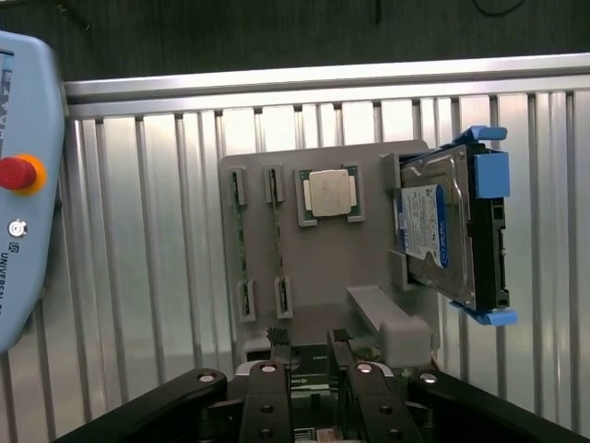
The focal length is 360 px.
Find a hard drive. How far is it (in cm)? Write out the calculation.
Location: (449, 200)
Endpoints: (452, 148), (452, 299)
Apparent size = 299 − 148 = 151 px
Actual size ≈ 10.1 cm
Distance from the camera = focal length × actual size ÷ apparent size = 360 × 10.1 ÷ 151 = 24.1 cm
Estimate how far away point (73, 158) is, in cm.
35.9
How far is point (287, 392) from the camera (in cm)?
9.3
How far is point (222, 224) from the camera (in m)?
0.368
